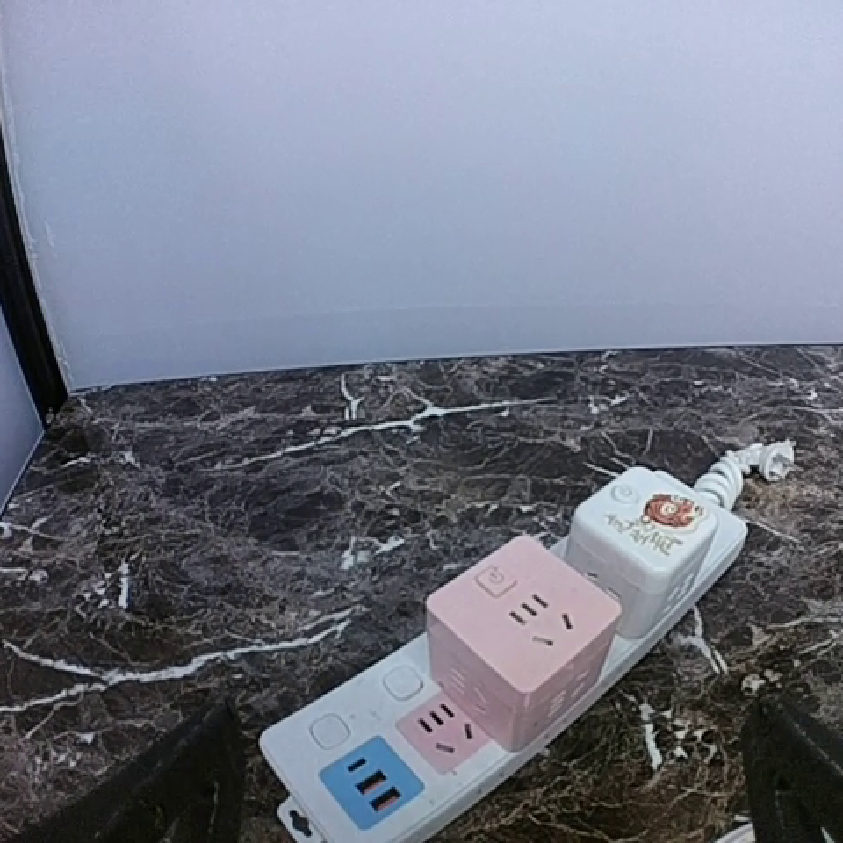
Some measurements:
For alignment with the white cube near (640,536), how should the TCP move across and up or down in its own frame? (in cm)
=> 6.6 cm right and 6.7 cm down
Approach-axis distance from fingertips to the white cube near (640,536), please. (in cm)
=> 15.9 cm
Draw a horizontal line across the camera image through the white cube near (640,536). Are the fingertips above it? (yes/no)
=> no
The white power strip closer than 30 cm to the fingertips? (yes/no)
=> yes
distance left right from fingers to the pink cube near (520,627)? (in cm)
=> 1.0 cm right
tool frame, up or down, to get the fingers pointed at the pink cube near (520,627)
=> down
